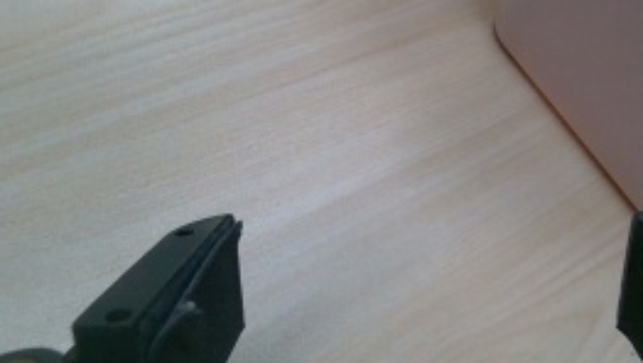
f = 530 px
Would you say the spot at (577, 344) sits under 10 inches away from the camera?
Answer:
yep
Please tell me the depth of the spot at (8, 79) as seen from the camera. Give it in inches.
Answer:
7.0 inches
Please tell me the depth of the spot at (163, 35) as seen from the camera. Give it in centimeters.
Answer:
19.9 centimeters
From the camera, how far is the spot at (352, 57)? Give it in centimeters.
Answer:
21.6 centimeters
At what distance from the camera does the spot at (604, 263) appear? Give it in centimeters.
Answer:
20.0 centimeters
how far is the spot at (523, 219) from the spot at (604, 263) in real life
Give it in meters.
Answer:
0.039 meters
